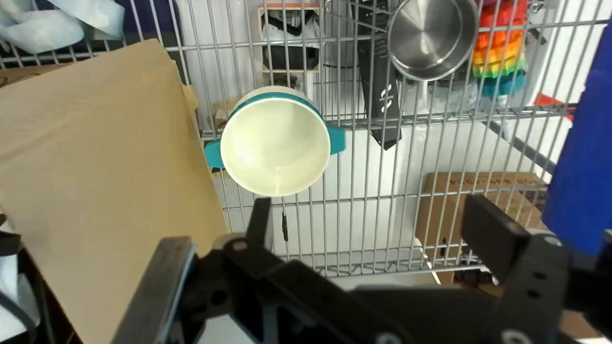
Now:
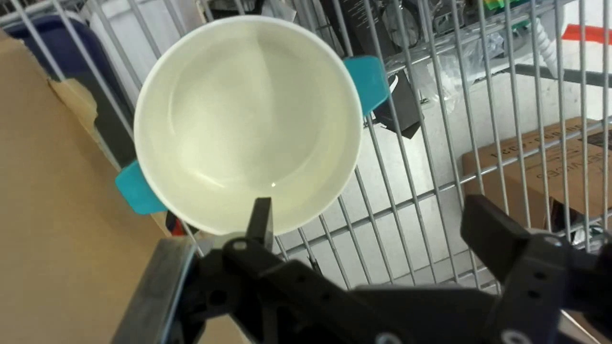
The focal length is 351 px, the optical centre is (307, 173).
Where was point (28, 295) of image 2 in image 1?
[154, 190]
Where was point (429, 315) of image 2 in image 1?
on the gripper
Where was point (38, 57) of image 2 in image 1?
[180, 70]
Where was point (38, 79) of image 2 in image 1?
[177, 82]
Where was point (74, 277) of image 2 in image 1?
[170, 187]
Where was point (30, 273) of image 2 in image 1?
[157, 180]
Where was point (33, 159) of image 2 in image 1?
[167, 125]
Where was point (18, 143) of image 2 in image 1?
[164, 116]
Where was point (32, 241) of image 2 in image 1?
[160, 166]
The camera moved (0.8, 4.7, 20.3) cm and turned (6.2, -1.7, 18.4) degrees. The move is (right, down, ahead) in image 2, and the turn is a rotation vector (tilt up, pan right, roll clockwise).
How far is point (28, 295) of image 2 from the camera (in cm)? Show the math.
In image 1: (154, 190)
Lens distortion: small
With the camera's turn undone = (154, 190) rotated by (-6.2, 1.7, -18.4) degrees = (183, 274)
Parallax in x = 183 - 28 = 155 px
Pixels from centre = 183 - 307 = -124 px
Depth = (focal length × move right - pixels from centre × move ahead) / parallax = (351 × 0.8 - (-124) × 20.3) / 155 = (280.8 - (-2517.2)) / 155 = 2798 / 155 = 18.1 cm
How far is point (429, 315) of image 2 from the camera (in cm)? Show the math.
In image 1: it moves with the camera, so can't triangulate
Depth ≈ 8.7 cm
